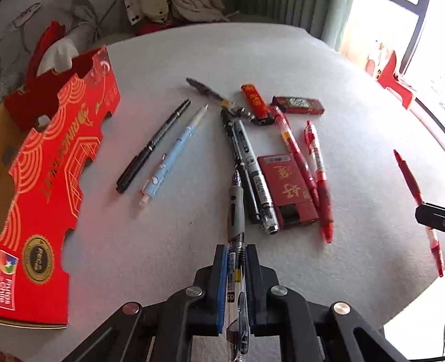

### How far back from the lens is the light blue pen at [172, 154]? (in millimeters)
190mm.

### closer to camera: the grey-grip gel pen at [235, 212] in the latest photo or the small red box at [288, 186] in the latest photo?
The grey-grip gel pen.

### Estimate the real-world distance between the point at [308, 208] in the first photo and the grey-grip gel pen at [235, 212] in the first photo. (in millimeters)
65mm.

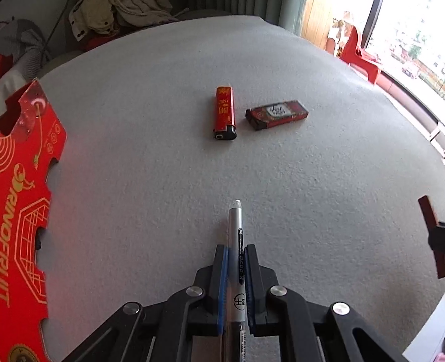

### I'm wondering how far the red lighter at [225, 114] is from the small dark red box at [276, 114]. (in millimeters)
50mm.

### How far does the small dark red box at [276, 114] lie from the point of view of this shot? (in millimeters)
187mm.

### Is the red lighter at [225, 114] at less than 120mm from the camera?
Nope.

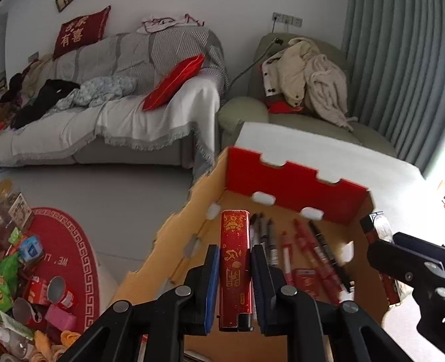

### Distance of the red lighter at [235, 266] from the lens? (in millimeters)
104mm.

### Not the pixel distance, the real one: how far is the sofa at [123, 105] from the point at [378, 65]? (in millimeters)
1594mm.

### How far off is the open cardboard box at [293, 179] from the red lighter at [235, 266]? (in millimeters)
225mm.

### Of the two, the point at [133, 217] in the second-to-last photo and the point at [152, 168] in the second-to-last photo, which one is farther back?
The point at [152, 168] in the second-to-last photo.

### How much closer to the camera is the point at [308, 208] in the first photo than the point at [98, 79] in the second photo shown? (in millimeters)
107mm.

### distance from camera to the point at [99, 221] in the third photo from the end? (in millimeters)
156mm.

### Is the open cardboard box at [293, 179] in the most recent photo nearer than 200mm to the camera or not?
Nope.

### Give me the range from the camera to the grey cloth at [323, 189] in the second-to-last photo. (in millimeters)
152mm.

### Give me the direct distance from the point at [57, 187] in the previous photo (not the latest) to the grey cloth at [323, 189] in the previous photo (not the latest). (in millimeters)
242mm.

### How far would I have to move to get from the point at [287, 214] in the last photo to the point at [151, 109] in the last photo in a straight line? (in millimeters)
879mm.

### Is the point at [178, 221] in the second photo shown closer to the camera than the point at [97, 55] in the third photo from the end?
Yep.

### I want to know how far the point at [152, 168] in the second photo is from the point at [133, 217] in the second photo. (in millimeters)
44mm.

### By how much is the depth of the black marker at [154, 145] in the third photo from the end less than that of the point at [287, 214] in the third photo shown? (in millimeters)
121mm.

